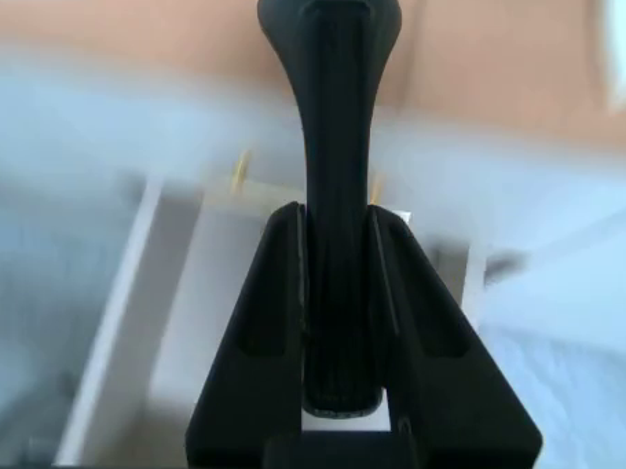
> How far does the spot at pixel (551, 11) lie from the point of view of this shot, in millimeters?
219
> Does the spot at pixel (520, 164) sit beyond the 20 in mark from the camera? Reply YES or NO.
NO
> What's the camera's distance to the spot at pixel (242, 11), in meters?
0.22
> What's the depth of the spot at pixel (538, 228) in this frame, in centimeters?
27
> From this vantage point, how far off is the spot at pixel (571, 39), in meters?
0.21
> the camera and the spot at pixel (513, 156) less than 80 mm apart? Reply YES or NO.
NO
